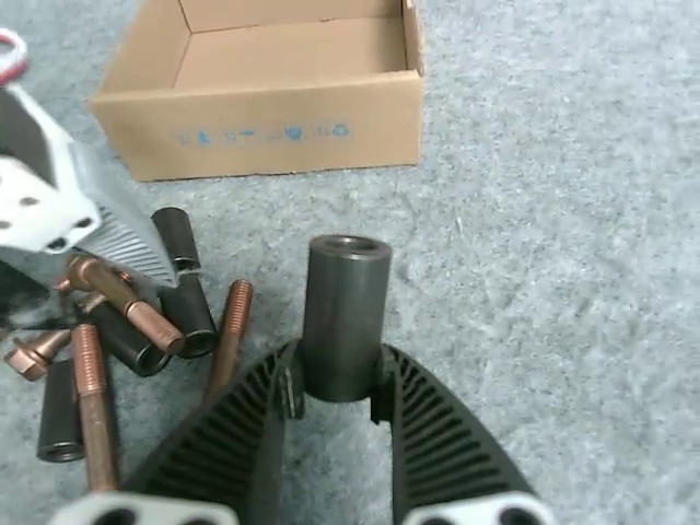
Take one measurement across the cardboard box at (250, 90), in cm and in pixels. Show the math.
Physical span ≈ 14.8 cm
Edges: (97, 90), (422, 90)
Span in pixels = 422 − 97 = 325 px
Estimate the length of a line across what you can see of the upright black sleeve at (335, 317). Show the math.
Physical span ≈ 1.8 cm
Edges: (304, 314), (383, 323)
Span in pixels = √((383 − 304)² + (323 − 314)²) = 80 px
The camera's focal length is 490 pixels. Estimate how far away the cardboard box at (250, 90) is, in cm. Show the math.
Distance = focal length × physical span / span in pixels = 490 × 14.8 / 325 = 22.3 cm
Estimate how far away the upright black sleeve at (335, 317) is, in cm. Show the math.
Distance = focal length × physical span / span in pixels = 490 × 1.8 / 80 = 11.0 cm
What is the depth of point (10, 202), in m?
0.133
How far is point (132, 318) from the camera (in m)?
0.190
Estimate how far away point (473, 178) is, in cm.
24.3
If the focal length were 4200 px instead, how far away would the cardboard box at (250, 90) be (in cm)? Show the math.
Distance = focal length × physical span / span in pixels = 4200 × 14.8 / 325 = 191.3 cm
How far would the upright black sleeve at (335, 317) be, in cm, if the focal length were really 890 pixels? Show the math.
Distance = focal length × physical span / span in pixels = 890 × 1.8 / 80 = 20.0 cm
